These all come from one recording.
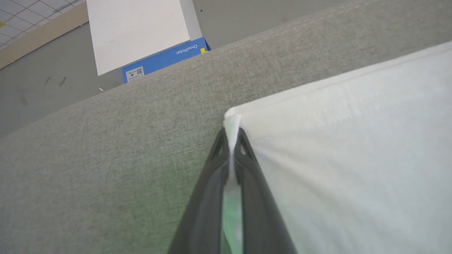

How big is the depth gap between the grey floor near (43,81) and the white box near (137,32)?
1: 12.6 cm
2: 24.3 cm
2
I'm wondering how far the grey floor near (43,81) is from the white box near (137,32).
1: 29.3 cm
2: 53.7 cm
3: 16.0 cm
2
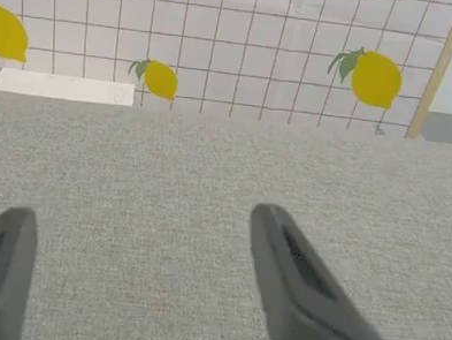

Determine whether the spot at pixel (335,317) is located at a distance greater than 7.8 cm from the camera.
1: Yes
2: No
1
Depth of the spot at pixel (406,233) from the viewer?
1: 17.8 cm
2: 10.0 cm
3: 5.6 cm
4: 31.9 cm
4
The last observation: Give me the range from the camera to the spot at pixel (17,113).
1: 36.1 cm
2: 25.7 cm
1
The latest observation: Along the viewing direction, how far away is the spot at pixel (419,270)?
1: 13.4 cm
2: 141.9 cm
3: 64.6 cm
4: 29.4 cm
4
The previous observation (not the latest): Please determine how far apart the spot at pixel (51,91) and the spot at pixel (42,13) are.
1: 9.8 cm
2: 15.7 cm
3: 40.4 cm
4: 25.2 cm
4
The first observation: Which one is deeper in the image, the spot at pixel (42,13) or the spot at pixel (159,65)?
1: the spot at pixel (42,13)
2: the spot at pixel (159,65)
1
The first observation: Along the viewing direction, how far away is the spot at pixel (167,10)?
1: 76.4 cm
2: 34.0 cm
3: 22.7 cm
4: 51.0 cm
2
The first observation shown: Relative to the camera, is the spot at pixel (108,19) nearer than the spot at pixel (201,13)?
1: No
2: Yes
2
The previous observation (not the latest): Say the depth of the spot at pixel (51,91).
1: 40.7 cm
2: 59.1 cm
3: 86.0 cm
2
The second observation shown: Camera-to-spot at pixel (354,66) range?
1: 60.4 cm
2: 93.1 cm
2
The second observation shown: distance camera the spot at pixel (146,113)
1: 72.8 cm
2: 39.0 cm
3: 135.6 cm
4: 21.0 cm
2
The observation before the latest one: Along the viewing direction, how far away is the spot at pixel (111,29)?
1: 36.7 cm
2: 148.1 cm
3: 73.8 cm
1
